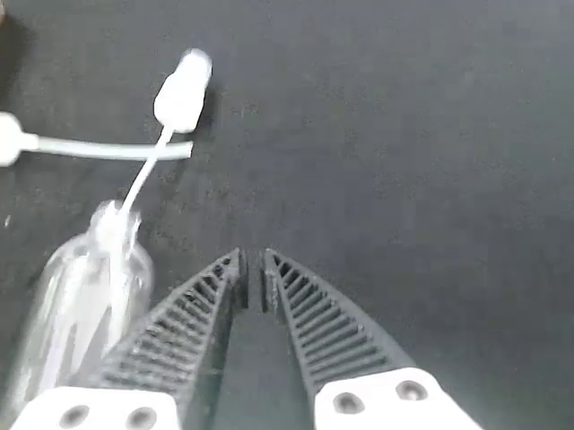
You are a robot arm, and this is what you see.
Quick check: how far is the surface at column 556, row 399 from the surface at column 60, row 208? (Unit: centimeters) 23.9 cm.
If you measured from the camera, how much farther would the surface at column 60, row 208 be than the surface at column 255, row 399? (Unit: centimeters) 3.6 cm.
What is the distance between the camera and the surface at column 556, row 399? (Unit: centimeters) 16.8 cm.
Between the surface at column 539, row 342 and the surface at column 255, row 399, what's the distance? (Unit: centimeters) 12.6 cm.
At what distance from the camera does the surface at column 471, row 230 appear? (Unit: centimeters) 20.2 cm.
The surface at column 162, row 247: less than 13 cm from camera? Nope.
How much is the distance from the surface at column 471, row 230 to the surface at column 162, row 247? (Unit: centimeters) 15.1 cm.
